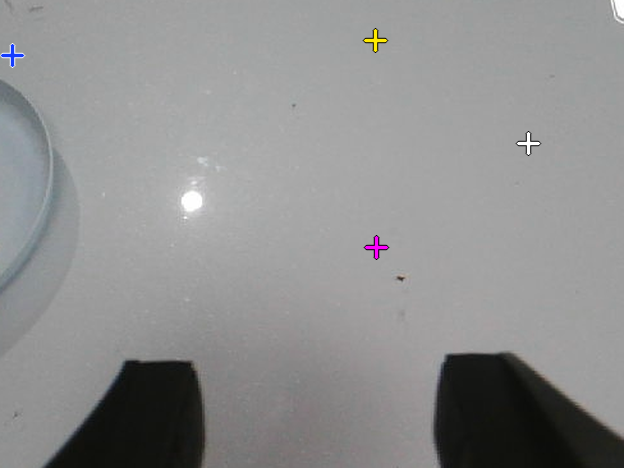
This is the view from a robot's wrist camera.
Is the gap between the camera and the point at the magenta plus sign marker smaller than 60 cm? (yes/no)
Yes.
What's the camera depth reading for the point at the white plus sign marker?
37.6 cm.
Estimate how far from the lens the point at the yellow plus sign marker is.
41.8 cm.
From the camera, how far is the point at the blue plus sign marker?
42.3 cm.
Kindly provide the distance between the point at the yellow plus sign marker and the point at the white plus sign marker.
12.2 cm.
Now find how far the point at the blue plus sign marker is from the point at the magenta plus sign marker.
27.9 cm.
